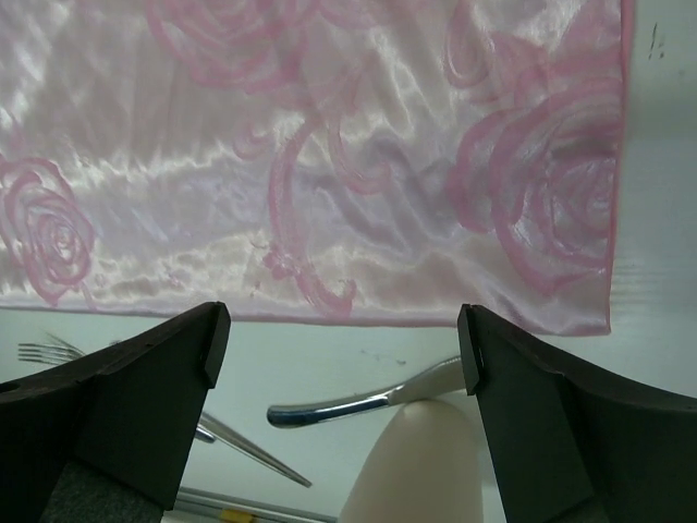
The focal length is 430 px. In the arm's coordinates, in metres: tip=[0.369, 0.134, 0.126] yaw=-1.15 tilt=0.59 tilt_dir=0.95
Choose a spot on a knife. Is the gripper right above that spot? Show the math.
Knife: at (443, 378)
Going straight down, the gripper lands at: (408, 229)
Error right in the picture ≈ 0.025 m
Error up in the picture ≈ -0.099 m
Picture right, in the arm's axes = (cos(yaw), sin(yaw)) = (cos(-1.15), sin(-1.15)) = (0.408, -0.913)
Picture up, in the arm's axes = (-sin(yaw), cos(yaw)) = (0.913, 0.408)
Move = error right * picture right + error up * picture up = 0.025 * (0.408, -0.913) + (-0.099) * (0.913, 0.408) = (-0.080, -0.063) m
Target = tip + move = (0.369, 0.134) + (-0.080, -0.063) = (0.289, 0.071) m
Distance to move = sqrt((-0.080)^2 + (-0.063)^2) = 0.102 m
Lined up (within 0.02 m)? 0.102 >= 0.02, so no
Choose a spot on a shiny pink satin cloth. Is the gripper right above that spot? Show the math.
Shiny pink satin cloth: at (352, 162)
Going straight down, the gripper lands at: (408, 229)
Error right in the picture ≈ -0.031 m
Error up in the picture ≈ 0.037 m
Picture right, in the arm's axes = (cos(yaw), sin(yaw)) = (cos(-1.15), sin(-1.15)) = (0.408, -0.913)
Picture up, in the arm's axes = (-sin(yaw), cos(yaw)) = (0.913, 0.408)
Move = error right * picture right + error up * picture up = -0.031 * (0.408, -0.913) + 0.037 * (0.913, 0.408) = (0.021, 0.043) m
Target = tip + move = (0.369, 0.134) + (0.021, 0.043) = (0.390, 0.177) m
Distance to move = sqrt(0.021^2 + 0.043^2) = 0.048 m
Lined up (within 0.02 m)? 0.048 >= 0.02, so no
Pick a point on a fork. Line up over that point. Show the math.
Fork: at (57, 353)
Going straight down, the gripper lands at: (408, 229)
Error right in the picture ≈ -0.330 m
Error up in the picture ≈ -0.154 m
Picture right, in the arm's axes = (cos(yaw), sin(yaw)) = (cos(-1.15), sin(-1.15)) = (0.408, -0.913)
Picture up, in the arm's axes = (-sin(yaw), cos(yaw)) = (0.913, 0.408)
Move = error right * picture right + error up * picture up = -0.330 * (0.408, -0.913) + (-0.154) * (0.913, 0.408) = (-0.275, 0.238) m
Target = tip + move = (0.369, 0.134) + (-0.275, 0.238) = (0.094, 0.372) m
Distance to move = sqrt((-0.275)^2 + 0.238^2) = 0.364 m
Lined up to begin with (within 0.02 m)? 0.364 >= 0.02, so no
